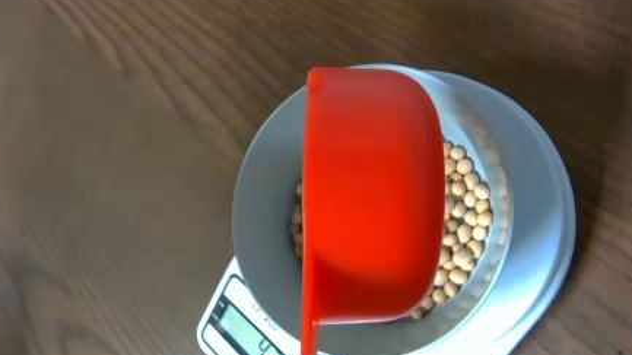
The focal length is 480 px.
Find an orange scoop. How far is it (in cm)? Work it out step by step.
Location: (372, 139)
Endpoints: (304, 241), (440, 243)
Size in pixels = √((440 − 304)² + (243 − 241)²) = 136 px
Real size ≈ 2.8 cm
Distance from the camera = focal length × real size / size in pixels = 480 × 2.8 / 136 = 9.9 cm
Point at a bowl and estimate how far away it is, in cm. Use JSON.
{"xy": [269, 174], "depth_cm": 22.6}
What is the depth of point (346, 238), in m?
0.09
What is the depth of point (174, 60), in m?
0.36
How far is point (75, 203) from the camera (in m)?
0.41
